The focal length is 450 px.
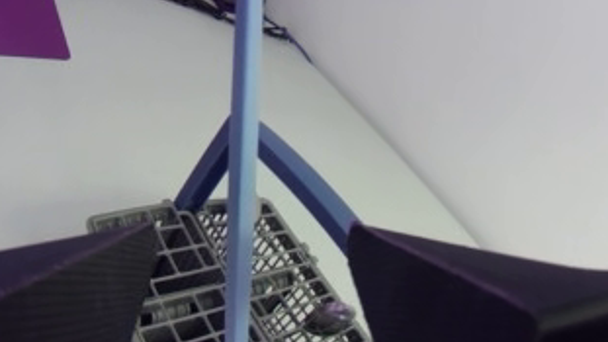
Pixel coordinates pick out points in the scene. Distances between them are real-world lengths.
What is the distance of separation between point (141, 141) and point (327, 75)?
1.808 ft

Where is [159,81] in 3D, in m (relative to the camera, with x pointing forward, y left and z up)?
(0.631, 0.216, 0.133)

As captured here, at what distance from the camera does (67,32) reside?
59.9 cm

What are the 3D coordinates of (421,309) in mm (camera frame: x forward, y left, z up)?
(81, -23, -27)

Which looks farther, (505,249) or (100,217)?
(505,249)

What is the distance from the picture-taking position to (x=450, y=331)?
7.2 centimetres

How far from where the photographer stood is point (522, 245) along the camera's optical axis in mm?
683

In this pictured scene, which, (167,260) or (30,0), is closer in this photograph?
(167,260)

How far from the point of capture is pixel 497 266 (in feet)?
0.23

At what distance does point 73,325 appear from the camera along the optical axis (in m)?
0.07

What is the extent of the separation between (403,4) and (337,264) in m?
0.55

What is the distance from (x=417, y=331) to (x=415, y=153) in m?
0.77

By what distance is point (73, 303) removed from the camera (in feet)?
0.23

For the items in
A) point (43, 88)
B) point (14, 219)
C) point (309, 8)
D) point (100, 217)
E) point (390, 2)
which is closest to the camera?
point (100, 217)

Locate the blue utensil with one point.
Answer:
[243, 141]

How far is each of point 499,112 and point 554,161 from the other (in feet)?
0.42

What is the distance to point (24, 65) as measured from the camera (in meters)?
0.49

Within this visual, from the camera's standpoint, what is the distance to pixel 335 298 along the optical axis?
0.30 m
